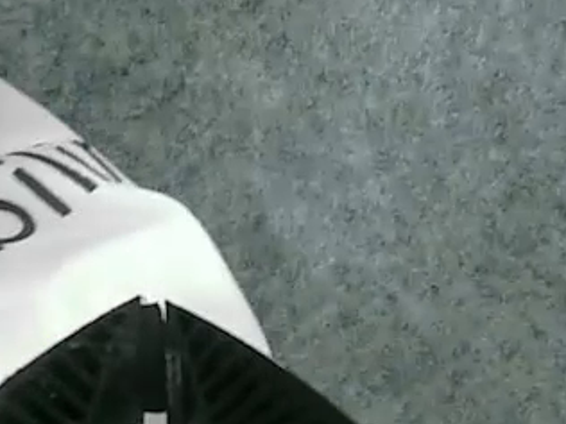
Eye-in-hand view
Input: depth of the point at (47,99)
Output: Maybe 176 mm.
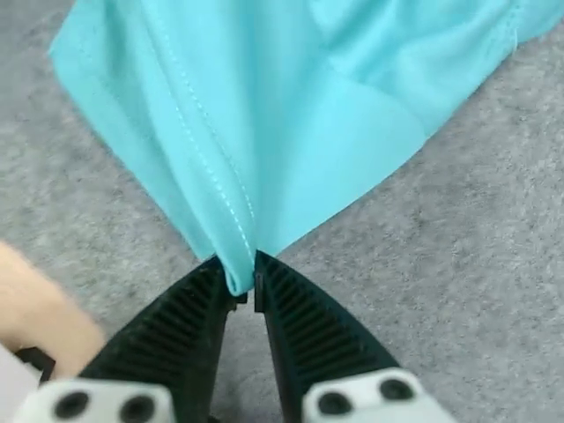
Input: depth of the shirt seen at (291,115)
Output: Maybe 171 mm.
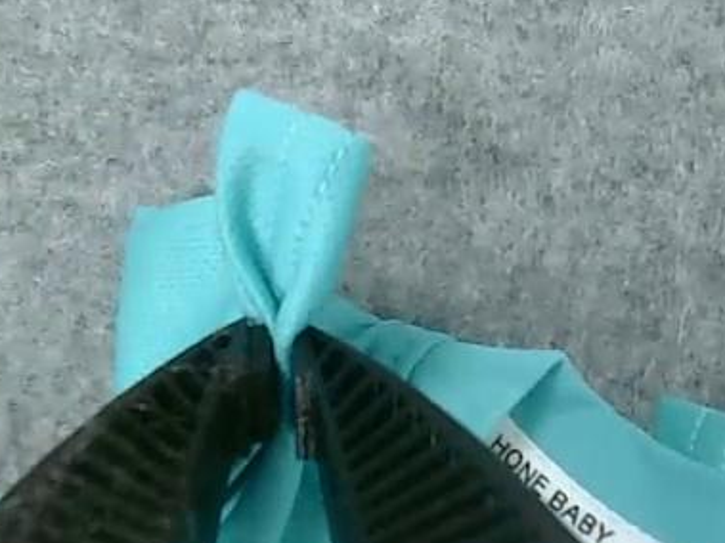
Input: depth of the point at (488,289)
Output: Maybe 182 mm.
